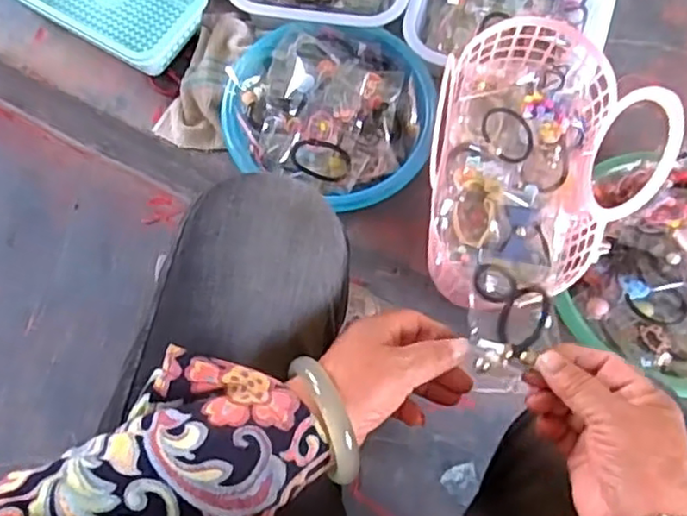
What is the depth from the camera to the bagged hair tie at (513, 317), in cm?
43.0
